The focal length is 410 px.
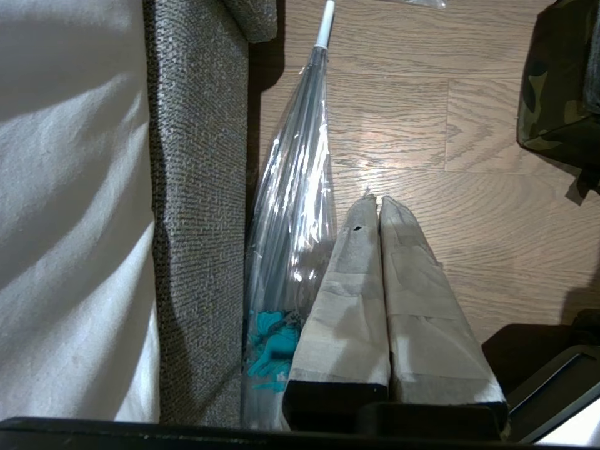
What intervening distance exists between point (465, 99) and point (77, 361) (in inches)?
21.56

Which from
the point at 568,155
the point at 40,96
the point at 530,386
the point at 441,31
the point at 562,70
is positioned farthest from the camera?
the point at 441,31

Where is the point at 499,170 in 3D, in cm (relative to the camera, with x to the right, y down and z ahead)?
(28.2, -7.8, 54.8)

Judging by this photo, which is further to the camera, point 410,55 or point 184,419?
point 410,55

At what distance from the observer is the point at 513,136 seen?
0.546 m

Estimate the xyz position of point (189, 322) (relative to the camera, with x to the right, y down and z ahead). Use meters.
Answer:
(-0.083, 0.074, 0.314)

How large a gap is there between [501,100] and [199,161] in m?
0.445

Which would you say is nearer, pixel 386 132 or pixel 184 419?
pixel 184 419

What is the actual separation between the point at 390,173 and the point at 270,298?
240 mm

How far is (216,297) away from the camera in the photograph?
37.3cm

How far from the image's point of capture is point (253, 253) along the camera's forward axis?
1.745 feet

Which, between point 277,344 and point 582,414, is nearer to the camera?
point 582,414

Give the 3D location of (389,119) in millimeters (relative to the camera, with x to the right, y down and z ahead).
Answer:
(128, -150, 566)

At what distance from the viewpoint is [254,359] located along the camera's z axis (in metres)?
0.508

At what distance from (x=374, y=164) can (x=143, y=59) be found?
372mm

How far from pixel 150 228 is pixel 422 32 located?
1.585 feet

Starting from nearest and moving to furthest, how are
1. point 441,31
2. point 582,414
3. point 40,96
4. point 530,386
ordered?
point 40,96 < point 582,414 < point 530,386 < point 441,31

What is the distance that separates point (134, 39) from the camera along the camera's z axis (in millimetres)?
244

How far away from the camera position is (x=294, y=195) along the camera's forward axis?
531 millimetres

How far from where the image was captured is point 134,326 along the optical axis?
235 mm

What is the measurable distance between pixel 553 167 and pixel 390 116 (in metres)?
0.242

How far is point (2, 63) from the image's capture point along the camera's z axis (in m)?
0.150

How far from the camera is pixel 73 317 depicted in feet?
0.629
